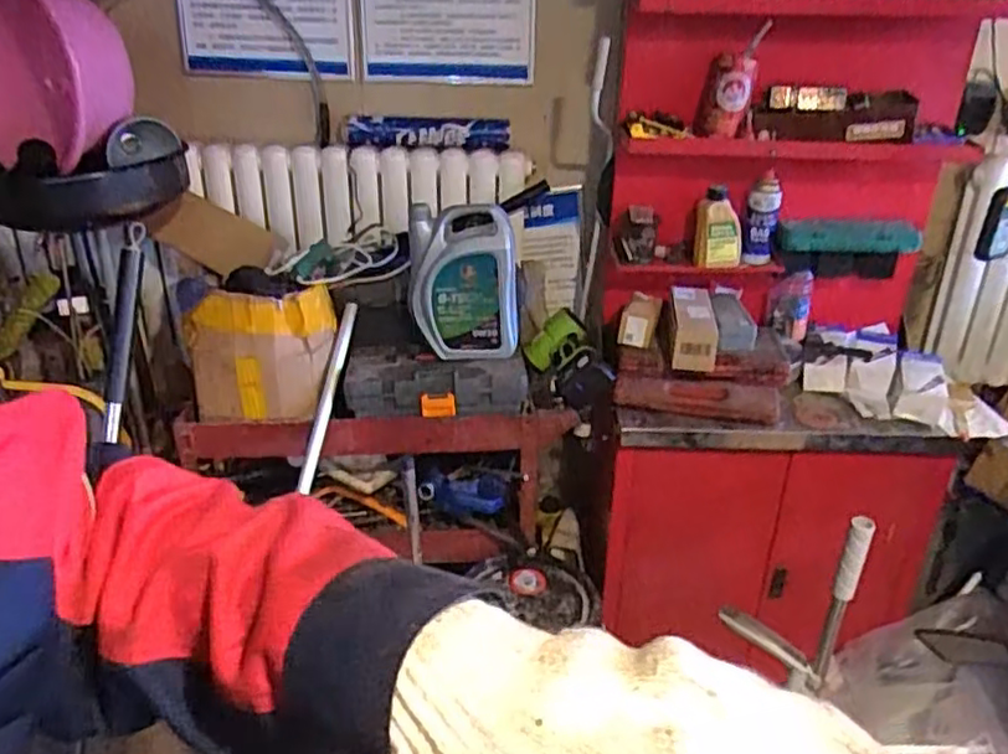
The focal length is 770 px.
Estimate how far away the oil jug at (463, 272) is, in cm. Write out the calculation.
Edge pixels: (465, 204), (465, 360)
Physical span ~ 30.9 cm
Span in pixels = 360 - 204 = 156 px
Depth = focal length * physical span / span in pixels = 770 * 30.9 / 156 = 152.5 cm
